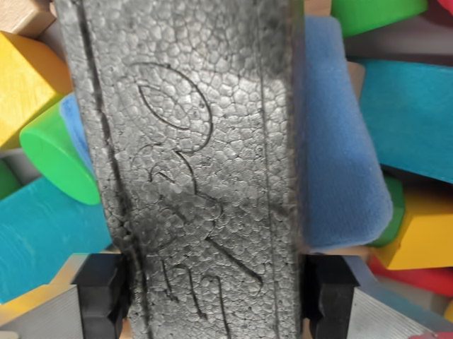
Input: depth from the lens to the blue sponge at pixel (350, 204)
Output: 4.3 inches
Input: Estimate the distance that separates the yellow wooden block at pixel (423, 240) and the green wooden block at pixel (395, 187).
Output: 1.1 inches
